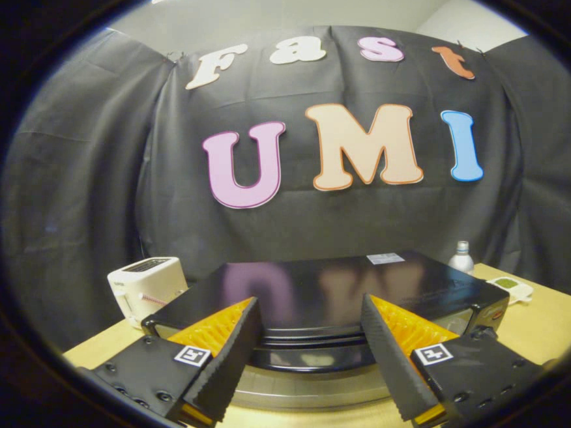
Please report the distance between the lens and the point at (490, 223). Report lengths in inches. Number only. 20.6
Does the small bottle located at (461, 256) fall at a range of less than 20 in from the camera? Yep
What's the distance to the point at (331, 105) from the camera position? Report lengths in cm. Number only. 61.6
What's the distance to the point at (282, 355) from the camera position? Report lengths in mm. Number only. 119
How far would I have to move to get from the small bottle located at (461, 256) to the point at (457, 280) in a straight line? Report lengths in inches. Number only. 9.5
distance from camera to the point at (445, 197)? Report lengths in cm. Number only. 56.3
